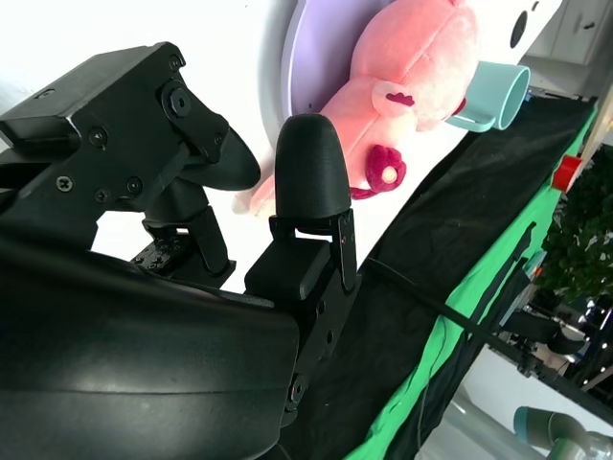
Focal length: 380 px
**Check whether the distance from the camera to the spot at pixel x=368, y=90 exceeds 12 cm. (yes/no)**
yes

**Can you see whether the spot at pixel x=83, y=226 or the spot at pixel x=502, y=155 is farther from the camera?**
spot at pixel x=502, y=155

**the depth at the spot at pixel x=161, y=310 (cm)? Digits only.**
6.3

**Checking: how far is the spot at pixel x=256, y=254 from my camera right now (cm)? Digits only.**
37.1

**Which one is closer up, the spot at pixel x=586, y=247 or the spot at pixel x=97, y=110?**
spot at pixel x=97, y=110

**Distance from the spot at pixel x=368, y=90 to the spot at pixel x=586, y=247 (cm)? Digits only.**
333.0

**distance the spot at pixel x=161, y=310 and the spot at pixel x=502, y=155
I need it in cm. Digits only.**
99.7

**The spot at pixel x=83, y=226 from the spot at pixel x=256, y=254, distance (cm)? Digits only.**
30.2

